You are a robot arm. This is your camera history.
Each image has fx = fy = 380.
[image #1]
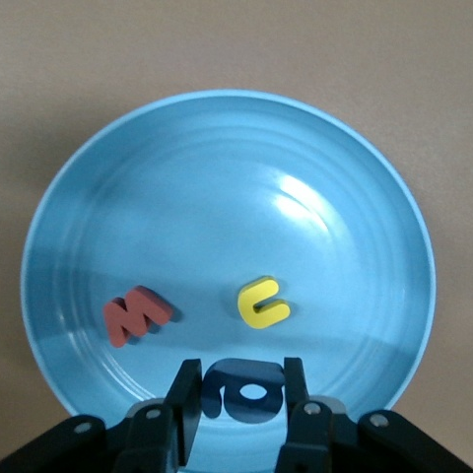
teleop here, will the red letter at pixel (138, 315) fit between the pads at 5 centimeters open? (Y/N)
Y
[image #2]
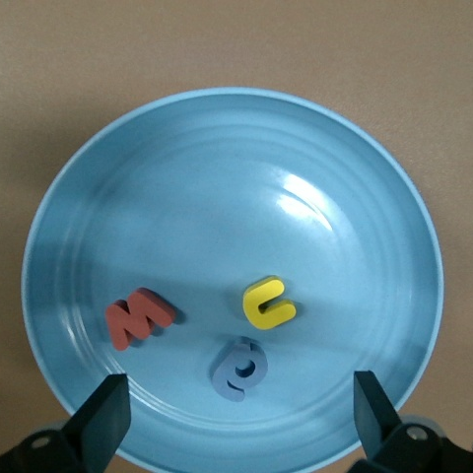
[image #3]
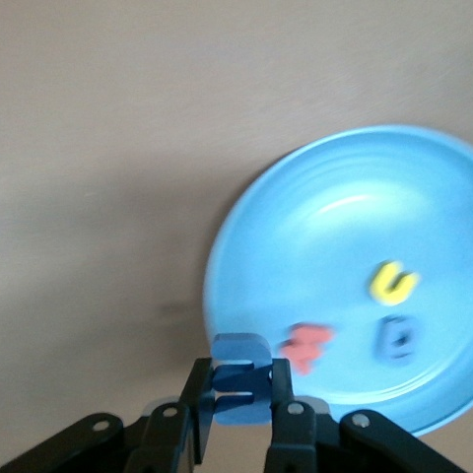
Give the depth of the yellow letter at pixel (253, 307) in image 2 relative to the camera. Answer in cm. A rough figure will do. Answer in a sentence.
The distance from the camera to the yellow letter at pixel (253, 307) in image 2 is 19 centimeters.
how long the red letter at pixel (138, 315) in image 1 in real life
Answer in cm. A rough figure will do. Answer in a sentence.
The estimated length of the red letter at pixel (138, 315) in image 1 is 3 centimeters.
